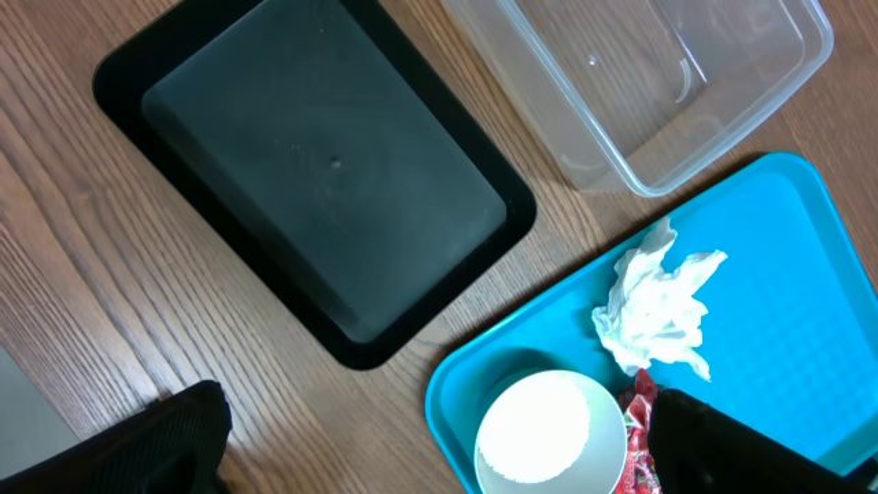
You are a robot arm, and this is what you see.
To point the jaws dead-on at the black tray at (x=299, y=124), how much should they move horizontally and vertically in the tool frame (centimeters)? left 10.8 / up 0.8
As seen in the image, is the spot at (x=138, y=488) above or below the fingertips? below
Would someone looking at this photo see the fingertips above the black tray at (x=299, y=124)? no
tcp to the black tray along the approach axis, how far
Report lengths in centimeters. 27.6
